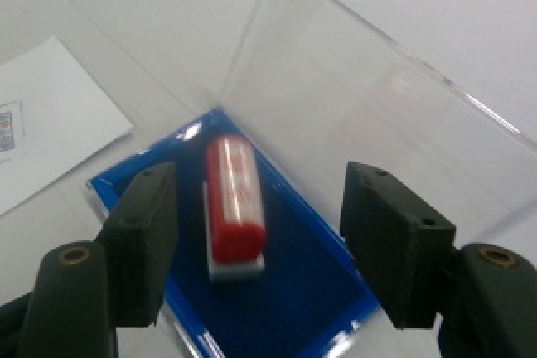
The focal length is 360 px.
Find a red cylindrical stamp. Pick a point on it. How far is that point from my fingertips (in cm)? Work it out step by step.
Where the fingertips would meet: pixel (256, 191), depth ≈ 11.2 cm
Red cylindrical stamp: pixel (237, 224), depth ≈ 13.6 cm
Forward = object depth − fingertip depth = 13.6 − 11.2 = 2.4 cm
Right of the fingertips ≈ -0.5 cm
Down from the fingertips ≈ 1.4 cm
Straight-line distance = √(forward² + right² + down²) = √(2.4² + (-0.5)² + 1.4²) = 2.8 cm
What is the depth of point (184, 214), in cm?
17.8
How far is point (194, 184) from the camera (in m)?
0.187
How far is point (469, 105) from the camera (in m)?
0.238
